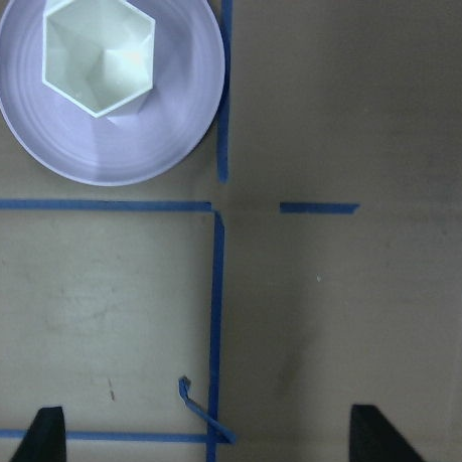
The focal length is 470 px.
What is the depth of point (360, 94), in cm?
41.1
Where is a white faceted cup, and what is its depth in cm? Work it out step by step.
Pixel: (98, 40)
Endpoints: (43, 57), (152, 59)
Span in the image = √((152 − 43)² + (59 − 57)²) = 109 px
Physical span ≈ 9.3 cm
Depth = focal length × physical span ÷ span in the image = 470 × 9.3 ÷ 109 = 40.1 cm
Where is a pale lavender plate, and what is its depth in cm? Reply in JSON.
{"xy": [127, 150], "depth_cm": 41.9}
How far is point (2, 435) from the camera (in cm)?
46.3
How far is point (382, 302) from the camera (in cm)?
43.5
